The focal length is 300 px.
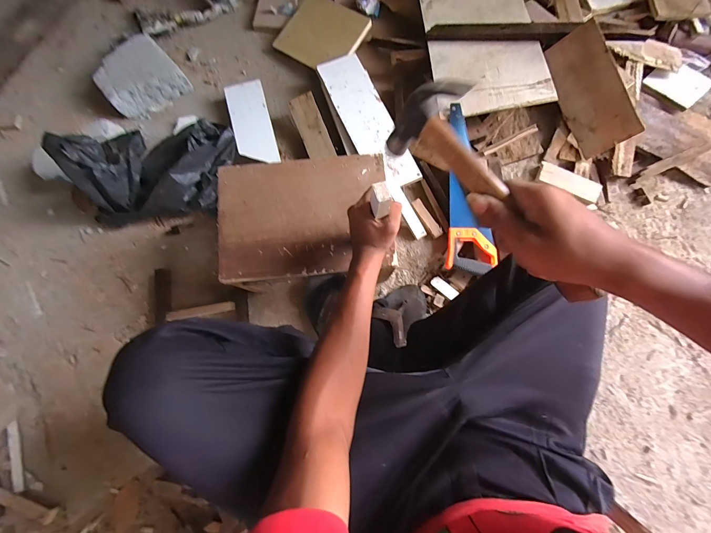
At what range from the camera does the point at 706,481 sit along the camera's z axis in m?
0.68

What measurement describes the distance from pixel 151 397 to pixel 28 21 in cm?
131.1

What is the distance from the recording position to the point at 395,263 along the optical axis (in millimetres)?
549

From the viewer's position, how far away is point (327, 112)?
820mm

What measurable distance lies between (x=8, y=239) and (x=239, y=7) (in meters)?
0.92

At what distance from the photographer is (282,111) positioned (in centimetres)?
85.7

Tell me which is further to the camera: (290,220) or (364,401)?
(290,220)

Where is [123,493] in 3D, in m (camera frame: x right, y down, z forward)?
(-0.518, 0.507, 0.674)

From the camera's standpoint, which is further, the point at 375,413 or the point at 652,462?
the point at 652,462

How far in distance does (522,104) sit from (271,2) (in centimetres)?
79.0

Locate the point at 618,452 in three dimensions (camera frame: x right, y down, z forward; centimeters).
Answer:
(60.6, 42.9, 69.8)

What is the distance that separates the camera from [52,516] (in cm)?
63.4

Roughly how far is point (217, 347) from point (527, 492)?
0.41 metres

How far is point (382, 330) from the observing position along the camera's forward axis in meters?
0.70

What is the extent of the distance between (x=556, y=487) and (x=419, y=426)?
0.18m

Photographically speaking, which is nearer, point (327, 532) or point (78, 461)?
point (327, 532)

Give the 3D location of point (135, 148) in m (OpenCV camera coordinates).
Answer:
(-0.521, -0.279, 0.715)

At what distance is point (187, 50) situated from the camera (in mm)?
908

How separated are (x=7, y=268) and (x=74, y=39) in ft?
2.36

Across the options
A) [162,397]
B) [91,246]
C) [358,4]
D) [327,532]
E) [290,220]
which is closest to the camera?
[327,532]

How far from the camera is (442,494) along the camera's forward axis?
360mm

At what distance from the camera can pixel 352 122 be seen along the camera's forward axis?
0.78m

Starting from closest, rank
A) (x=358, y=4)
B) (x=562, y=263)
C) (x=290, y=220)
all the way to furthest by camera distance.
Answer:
(x=562, y=263) → (x=290, y=220) → (x=358, y=4)
